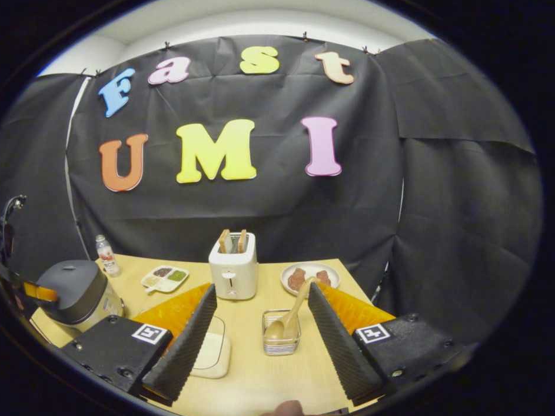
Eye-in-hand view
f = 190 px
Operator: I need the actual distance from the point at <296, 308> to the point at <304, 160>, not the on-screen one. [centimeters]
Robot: about 67.3 cm
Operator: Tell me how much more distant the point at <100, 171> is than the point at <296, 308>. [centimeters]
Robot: about 29.9 cm
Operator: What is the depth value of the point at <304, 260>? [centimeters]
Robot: about 88.7 cm
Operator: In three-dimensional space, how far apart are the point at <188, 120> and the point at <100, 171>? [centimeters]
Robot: about 56.4 cm
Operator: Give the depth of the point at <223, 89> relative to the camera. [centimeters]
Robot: about 73.1 cm
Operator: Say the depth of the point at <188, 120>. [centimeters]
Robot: about 73.6 cm
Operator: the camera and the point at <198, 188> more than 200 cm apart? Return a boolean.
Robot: false
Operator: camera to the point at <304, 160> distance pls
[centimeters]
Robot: about 81.2 cm
